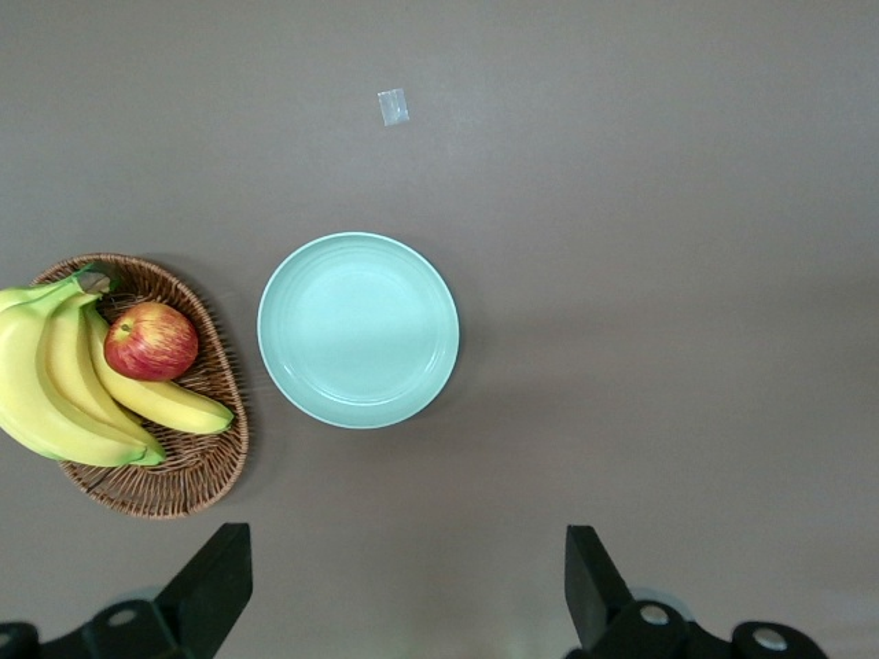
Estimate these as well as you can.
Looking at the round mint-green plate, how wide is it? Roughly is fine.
I'd say 20 centimeters.
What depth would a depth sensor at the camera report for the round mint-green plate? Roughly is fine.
The camera is 54 centimeters from the round mint-green plate.
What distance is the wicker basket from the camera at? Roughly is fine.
It's roughly 57 centimeters from the lens.
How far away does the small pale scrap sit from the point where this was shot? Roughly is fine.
Depth: 50 centimeters.
